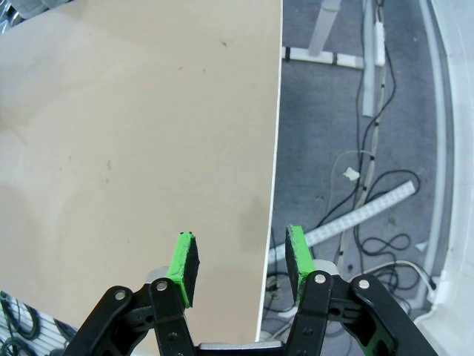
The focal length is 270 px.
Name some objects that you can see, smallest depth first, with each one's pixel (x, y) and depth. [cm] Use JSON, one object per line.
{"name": "white power strip", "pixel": [49, 339], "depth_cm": 53.2}
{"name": "white power strip", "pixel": [378, 27], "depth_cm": 111.2}
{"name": "black cable", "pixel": [392, 285], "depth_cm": 112.4}
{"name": "black cable", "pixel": [381, 251], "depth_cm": 113.3}
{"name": "white power strip", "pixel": [315, 236], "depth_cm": 117.0}

